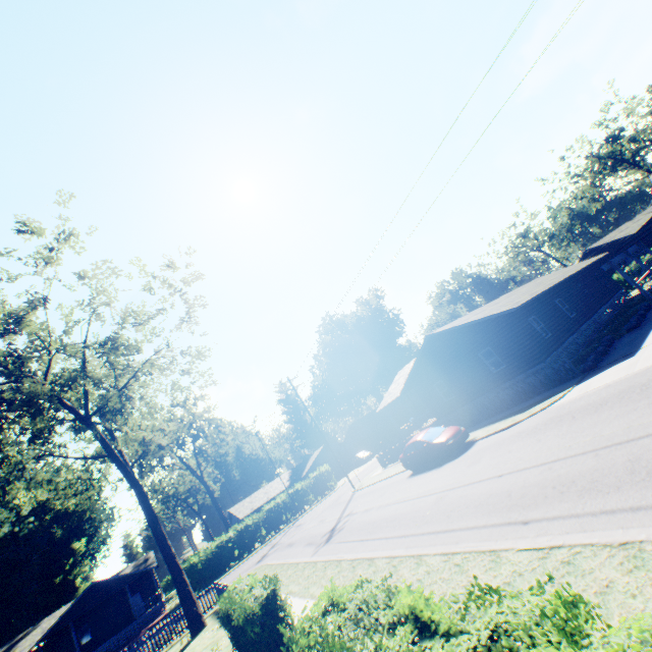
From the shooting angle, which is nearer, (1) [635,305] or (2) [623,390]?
(2) [623,390]

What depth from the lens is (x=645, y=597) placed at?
392 cm

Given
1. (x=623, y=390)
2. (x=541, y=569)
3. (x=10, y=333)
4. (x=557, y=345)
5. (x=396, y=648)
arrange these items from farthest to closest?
(x=557, y=345), (x=10, y=333), (x=623, y=390), (x=541, y=569), (x=396, y=648)

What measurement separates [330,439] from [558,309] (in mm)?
58713

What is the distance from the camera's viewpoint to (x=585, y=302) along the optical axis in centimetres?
2605

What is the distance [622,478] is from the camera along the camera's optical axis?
6496 millimetres

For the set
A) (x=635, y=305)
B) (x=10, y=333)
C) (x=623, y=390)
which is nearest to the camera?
(x=623, y=390)

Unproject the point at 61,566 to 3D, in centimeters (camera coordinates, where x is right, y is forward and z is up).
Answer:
(-4207, 5188, -3834)

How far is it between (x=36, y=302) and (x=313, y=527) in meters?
23.0

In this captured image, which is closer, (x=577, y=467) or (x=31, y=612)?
(x=577, y=467)

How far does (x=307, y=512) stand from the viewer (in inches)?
1435

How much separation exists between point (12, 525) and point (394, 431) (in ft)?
189

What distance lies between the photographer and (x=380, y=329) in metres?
73.9

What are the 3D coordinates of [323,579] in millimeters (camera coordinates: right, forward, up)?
(-93, 11961, -9288)

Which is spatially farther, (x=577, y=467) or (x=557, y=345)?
(x=557, y=345)

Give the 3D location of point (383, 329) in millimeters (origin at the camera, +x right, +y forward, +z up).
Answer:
(13242, 75000, -820)

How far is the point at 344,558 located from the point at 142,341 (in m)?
17.5

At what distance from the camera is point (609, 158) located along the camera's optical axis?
50969mm

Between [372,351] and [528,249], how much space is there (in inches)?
1489

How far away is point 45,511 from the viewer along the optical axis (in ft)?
180

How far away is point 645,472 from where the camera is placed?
6.23 m

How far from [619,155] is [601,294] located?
131ft

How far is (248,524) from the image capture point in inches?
1459
